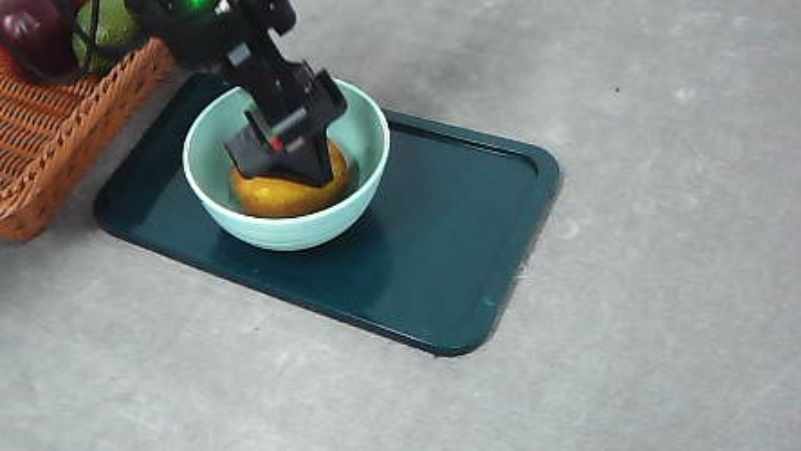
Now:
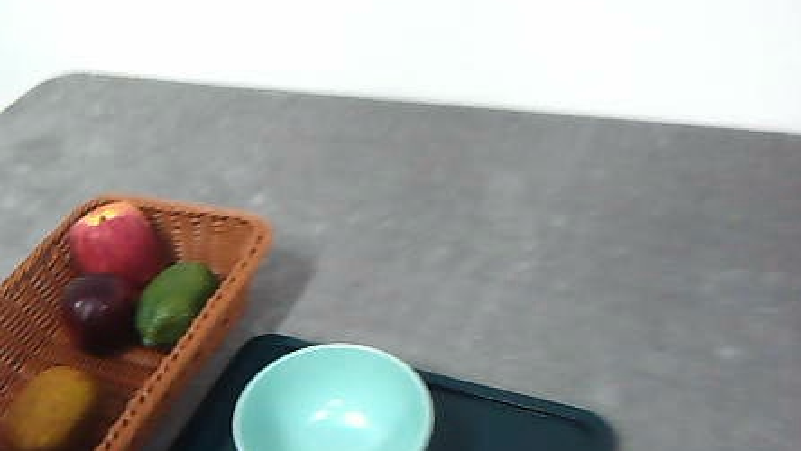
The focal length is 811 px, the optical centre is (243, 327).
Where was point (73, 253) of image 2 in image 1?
out of view
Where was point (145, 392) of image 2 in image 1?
[81, 113]
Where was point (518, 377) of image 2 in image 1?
[471, 115]
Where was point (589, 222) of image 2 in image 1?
out of view
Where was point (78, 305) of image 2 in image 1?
[8, 21]
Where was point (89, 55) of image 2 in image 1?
out of view
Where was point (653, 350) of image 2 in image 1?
[611, 91]
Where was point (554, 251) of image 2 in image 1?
out of view
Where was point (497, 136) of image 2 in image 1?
out of view
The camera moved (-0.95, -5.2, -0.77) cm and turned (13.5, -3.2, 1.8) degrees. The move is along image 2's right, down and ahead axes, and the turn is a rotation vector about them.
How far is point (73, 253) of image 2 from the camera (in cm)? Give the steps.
Match in image 1: out of view, so can't triangulate
Estimated depth ≈ 68.4 cm
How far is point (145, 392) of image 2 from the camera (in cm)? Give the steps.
Match in image 1: (81, 113)
Lens distortion: small
Without the rotation = (81, 113) rotated by (-13.5, 3.2, -1.8) degrees = (129, 314)
Shift in y = 314 - 392 = -78 px
Pixels from centre = 314 - 327 = -13 px
Depth = (focal length * move down - pixels from centre * move ahead) / shift = (811 * (-5.2) - (-13) * (-0.77)) / (-78) = (-4217.2 - 10.01) / (-78) = -4227.21 / (-78) = 54.2 cm
